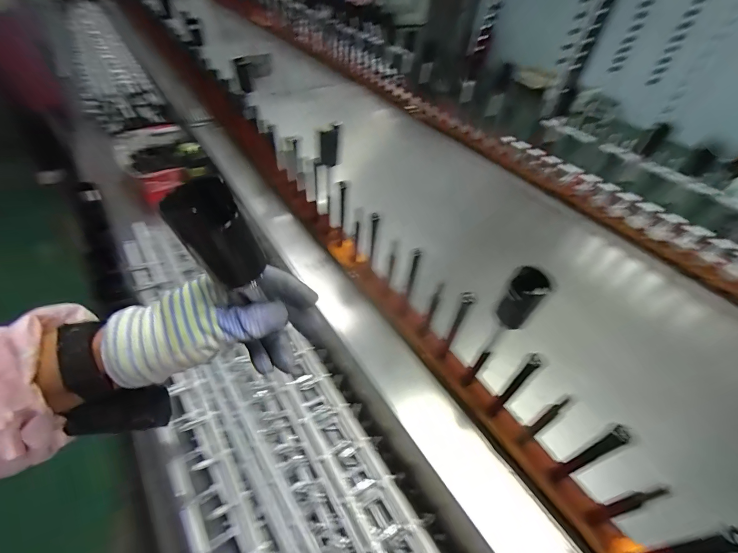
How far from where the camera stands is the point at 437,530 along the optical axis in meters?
0.51

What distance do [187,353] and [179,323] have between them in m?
0.02

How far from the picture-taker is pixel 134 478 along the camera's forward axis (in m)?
1.05

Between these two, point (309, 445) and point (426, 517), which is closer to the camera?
point (426, 517)

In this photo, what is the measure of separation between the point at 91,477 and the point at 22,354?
1125 millimetres

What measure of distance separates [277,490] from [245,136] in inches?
36.71

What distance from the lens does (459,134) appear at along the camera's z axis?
3.870 feet

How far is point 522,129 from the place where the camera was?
3.457ft

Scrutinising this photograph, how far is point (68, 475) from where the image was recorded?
3.284 ft

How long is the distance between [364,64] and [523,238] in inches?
47.48

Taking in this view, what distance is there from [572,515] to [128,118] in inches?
69.64

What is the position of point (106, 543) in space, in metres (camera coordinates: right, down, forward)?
(-0.756, 0.768, 0.992)

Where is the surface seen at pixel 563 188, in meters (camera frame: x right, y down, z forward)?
(0.545, -0.248, 0.966)

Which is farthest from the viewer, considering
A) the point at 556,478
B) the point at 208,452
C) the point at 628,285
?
the point at 628,285

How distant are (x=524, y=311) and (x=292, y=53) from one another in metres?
1.91

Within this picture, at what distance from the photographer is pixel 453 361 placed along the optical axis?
0.52 metres

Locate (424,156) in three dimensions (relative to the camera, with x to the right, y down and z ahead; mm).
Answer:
(208, -444, 1278)

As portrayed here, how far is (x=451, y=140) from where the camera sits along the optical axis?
1.21 meters

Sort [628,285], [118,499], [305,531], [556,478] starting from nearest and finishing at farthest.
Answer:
1. [556,478]
2. [305,531]
3. [628,285]
4. [118,499]

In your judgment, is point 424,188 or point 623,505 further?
point 424,188

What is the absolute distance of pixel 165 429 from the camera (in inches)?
21.89

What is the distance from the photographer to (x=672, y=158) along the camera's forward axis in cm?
103.2

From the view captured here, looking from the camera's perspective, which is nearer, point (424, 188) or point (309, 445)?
point (309, 445)
